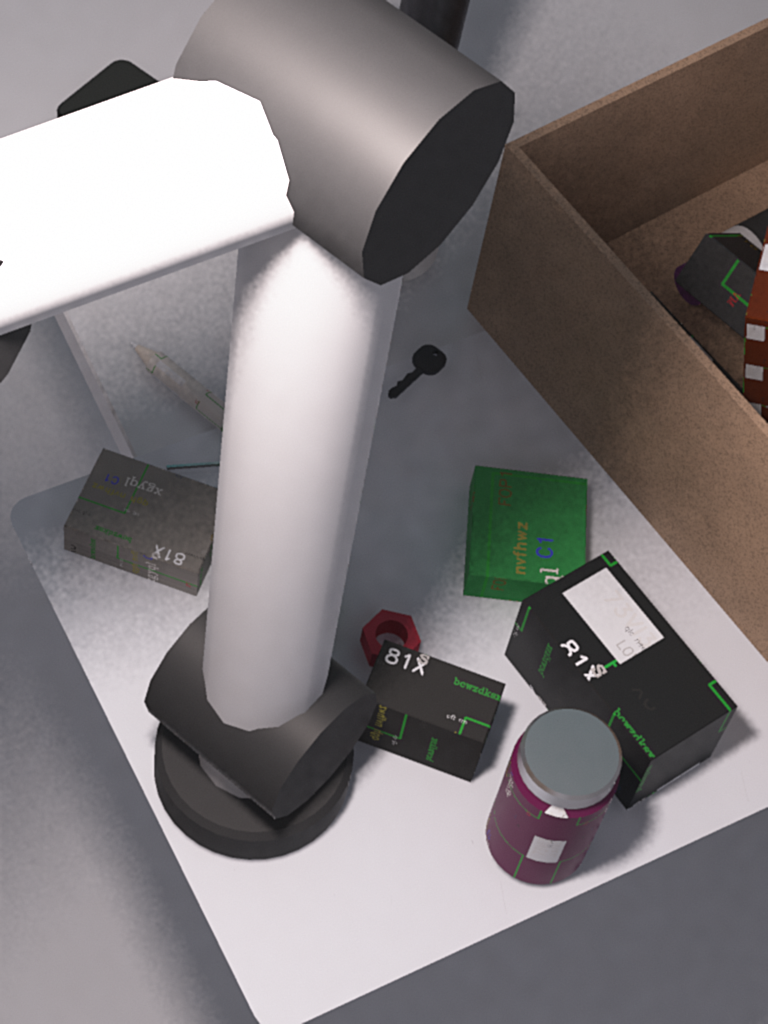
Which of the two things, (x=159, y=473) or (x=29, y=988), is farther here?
(x=29, y=988)

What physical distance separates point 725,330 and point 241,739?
51.8 cm

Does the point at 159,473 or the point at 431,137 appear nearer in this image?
the point at 431,137

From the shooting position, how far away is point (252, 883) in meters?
1.281

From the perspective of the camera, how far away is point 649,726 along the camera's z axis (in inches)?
50.52

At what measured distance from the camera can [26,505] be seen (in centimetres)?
139.8

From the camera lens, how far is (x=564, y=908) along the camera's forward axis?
1.954 metres

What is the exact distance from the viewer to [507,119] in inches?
32.62

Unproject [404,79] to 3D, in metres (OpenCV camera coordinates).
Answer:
(0.007, -0.153, 0.782)

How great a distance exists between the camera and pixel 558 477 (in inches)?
55.88

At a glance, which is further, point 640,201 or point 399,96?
point 640,201

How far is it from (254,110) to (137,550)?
1.956 feet

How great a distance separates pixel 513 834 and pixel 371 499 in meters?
0.270

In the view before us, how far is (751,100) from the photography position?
1.523 metres

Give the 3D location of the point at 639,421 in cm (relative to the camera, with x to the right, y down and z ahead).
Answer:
(16.1, -5.7, 139.3)

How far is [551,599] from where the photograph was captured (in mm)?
1321

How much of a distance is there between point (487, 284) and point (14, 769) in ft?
2.415
